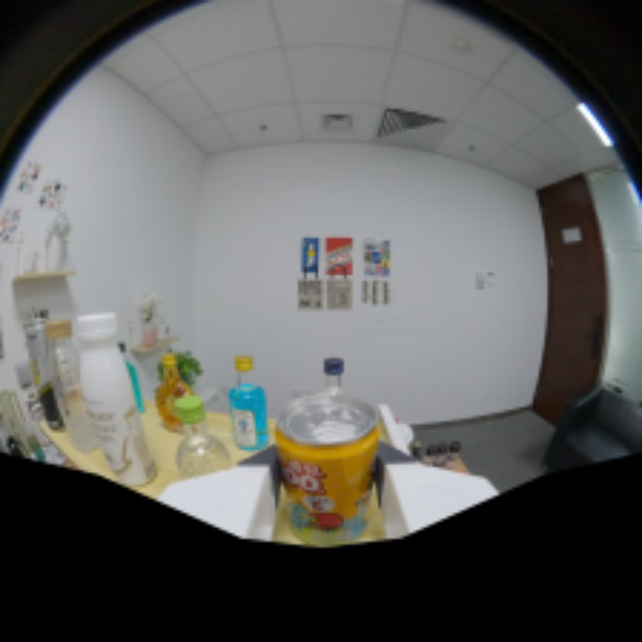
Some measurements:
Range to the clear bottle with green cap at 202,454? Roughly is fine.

126 mm

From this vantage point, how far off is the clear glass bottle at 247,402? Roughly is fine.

223 mm

